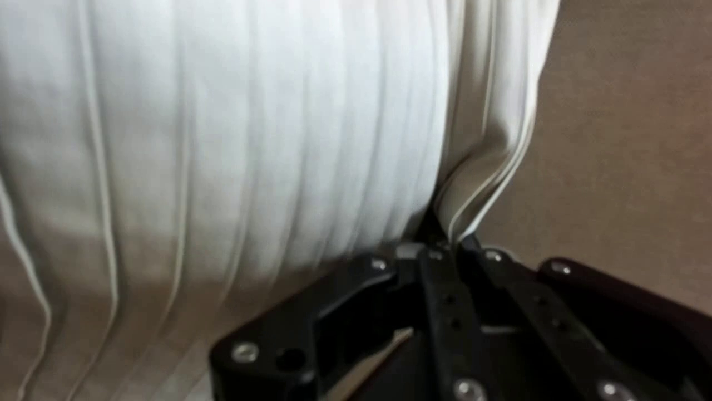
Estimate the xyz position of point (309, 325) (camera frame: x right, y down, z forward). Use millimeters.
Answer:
(-11, 28, 94)

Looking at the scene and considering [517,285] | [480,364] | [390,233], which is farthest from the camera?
[390,233]

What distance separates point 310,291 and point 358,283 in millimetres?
13

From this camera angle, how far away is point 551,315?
0.303 ft

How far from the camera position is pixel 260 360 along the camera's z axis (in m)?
0.084

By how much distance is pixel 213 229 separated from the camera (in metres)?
0.103

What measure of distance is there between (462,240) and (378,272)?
40 millimetres

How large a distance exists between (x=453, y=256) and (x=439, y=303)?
1.70 inches

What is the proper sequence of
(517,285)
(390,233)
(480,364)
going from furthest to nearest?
(390,233) → (517,285) → (480,364)

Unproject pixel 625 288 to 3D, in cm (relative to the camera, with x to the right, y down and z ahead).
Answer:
(7.2, 2.3, 11.0)

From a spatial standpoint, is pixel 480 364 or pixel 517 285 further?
pixel 517 285

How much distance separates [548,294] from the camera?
0.100 meters

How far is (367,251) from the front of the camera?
0.141 m

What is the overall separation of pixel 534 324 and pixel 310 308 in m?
0.051

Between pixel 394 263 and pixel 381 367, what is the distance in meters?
0.042

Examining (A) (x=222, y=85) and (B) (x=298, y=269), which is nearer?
(A) (x=222, y=85)

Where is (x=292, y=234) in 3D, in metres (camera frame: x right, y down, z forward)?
(-0.019, 0.009, 0.116)

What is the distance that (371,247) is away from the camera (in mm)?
141

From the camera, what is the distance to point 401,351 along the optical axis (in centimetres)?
9.0

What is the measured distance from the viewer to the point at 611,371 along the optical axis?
73mm

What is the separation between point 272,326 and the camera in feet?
0.308

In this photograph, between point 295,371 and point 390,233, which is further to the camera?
point 390,233

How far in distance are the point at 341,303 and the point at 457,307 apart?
28 mm
